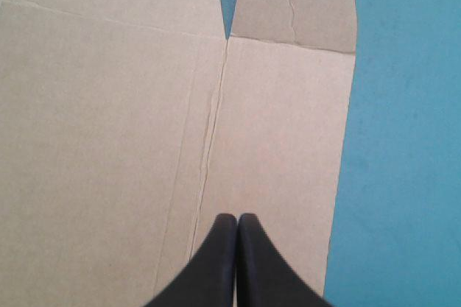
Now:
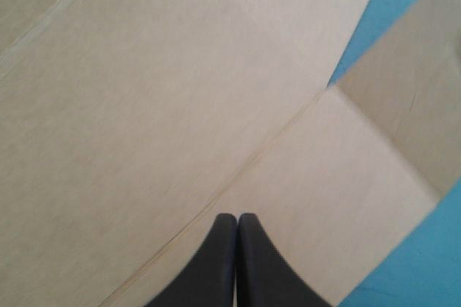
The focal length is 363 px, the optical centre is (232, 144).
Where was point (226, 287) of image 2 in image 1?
on the gripper
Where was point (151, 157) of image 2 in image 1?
[112, 295]
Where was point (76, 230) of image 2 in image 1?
out of view
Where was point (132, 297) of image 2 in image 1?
out of view
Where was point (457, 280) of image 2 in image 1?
out of view
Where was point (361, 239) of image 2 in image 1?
out of view
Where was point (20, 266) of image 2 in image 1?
out of view
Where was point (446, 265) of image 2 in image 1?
out of view
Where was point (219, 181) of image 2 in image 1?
out of view
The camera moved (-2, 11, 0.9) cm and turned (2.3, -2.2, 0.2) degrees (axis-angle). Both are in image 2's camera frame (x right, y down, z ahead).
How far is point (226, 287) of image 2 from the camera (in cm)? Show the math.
Match in image 1: it moves with the camera, so can't triangulate
Estimated depth ≈ 7.7 cm
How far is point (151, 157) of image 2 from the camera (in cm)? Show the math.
Match in image 1: (112, 295)
Lens distortion: small
Corrected for the turn = (112, 295) rotated by (-2.3, 2.2, -0.2) degrees = (126, 311)
Shift in y = 311 − 157 = 154 px
Pixels from centre = 311 − 144 = 167 px
Depth = (focal length × move down − pixels from centre × move ahead) / shift = (363 × 11 − 167 × 0.9) / 154 = (3993 − 150.3) / 154 = 3842.7 / 154 = 25.0 cm
